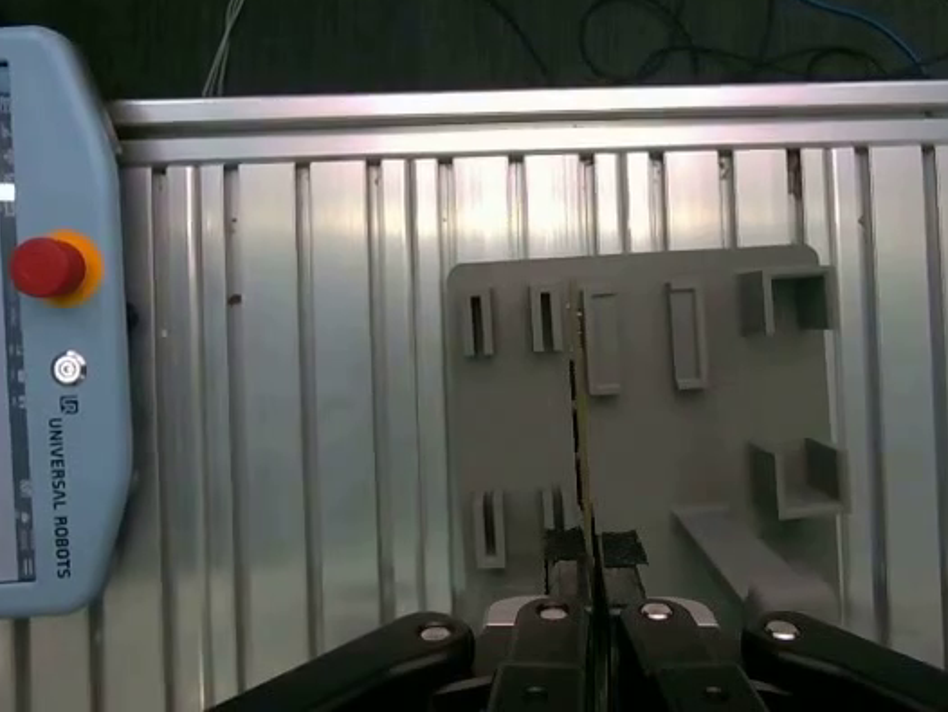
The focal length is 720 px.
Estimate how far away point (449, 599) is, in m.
0.39
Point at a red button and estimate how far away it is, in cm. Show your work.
Position in the image: (49, 269)
Edges: (48, 238), (48, 296)
Size in the image = 296 - 238 = 58 px
True size ≈ 2.7 cm
Depth = focal length · true size / size in the image = 720 · 2.7 / 58 = 33.5 cm
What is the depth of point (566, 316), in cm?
38.2
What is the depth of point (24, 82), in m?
0.35
